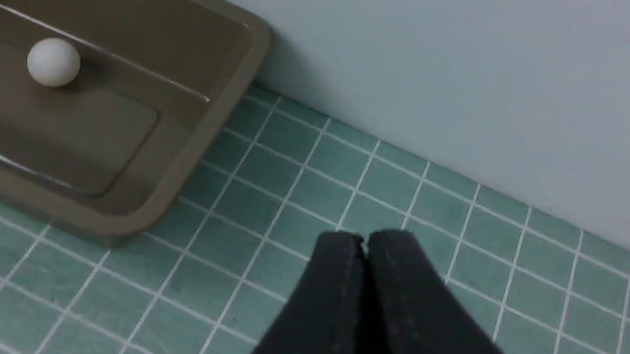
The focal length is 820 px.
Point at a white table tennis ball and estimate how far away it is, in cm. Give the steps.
Position in the image: (54, 59)
Edges: (53, 38), (53, 86)
Apparent span = 86 - 38 = 48 px
Real span ≈ 3.9 cm
Depth = focal length · real span / apparent span = 820 · 3.9 / 48 = 66.6 cm
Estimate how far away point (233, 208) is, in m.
0.660
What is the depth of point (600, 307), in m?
0.682
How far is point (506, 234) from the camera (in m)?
0.707
